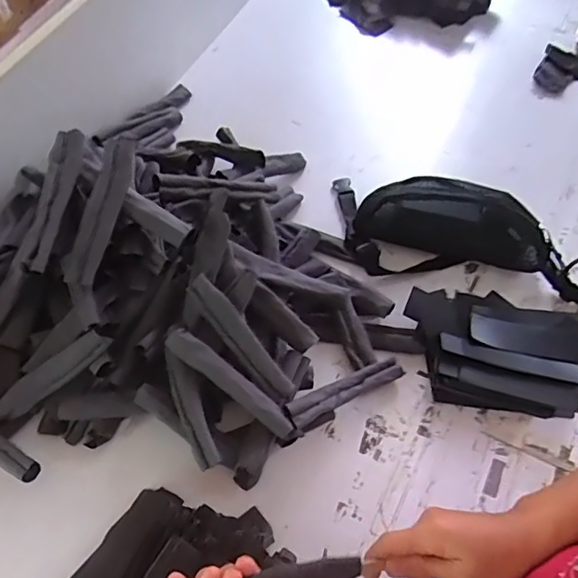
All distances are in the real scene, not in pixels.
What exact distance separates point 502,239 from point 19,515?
2.613 feet

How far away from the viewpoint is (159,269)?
65.7cm

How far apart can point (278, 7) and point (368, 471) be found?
3.634 feet

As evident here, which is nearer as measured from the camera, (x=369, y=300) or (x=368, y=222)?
(x=369, y=300)

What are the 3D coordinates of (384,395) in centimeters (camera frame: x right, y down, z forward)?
(13.1, 14.9, 72.2)

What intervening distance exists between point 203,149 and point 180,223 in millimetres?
298

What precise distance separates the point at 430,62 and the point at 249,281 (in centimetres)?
85.0

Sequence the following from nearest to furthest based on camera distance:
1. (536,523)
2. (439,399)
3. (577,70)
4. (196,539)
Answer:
(536,523) → (196,539) → (439,399) → (577,70)

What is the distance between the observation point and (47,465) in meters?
0.638

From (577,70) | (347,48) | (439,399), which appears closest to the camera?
(439,399)

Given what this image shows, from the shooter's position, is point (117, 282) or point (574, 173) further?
point (574, 173)

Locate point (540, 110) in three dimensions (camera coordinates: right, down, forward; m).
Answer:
(0.490, -0.345, 1.110)

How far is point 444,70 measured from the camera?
1253 millimetres

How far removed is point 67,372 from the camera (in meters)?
0.625

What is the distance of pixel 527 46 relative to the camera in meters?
1.252

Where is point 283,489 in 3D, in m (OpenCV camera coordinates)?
(-0.007, 0.257, 0.642)

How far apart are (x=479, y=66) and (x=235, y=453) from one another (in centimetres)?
102.8

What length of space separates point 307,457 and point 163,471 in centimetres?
18.9

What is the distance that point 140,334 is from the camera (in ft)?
2.182

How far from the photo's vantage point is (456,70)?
122.9cm

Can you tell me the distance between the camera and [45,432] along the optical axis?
2.124 feet

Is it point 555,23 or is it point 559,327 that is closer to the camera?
point 559,327

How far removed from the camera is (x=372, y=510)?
2.112 feet
